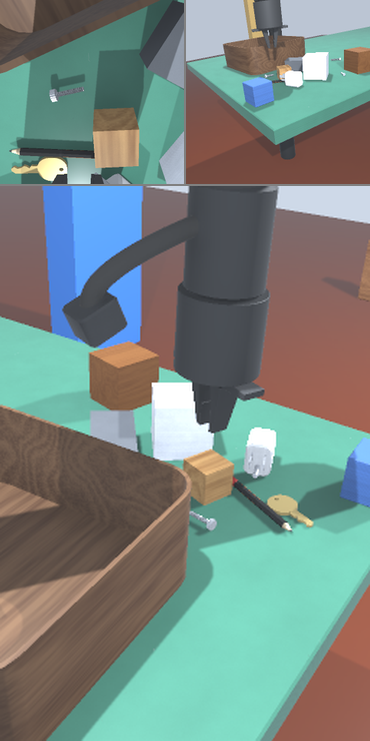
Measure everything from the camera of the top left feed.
- Is the block at (115, 138) or is the pencil at (54, 153) the farther one from the camera? Reply in plain English.
- Between the block at (115, 138) and the pencil at (54, 153), the greater distance from the camera belongs to the pencil.
- Tell me the distance from the camera to pixel (116, 51). A rough figure will do. Reply in plain English.
- Pixel (116, 51) is at a depth of 18 cm.
- So how far is the key at (44, 167) from the bolt at (62, 93)? A rough figure will do. Reply in plain English.
- The key at (44, 167) and the bolt at (62, 93) are 8 cm apart.
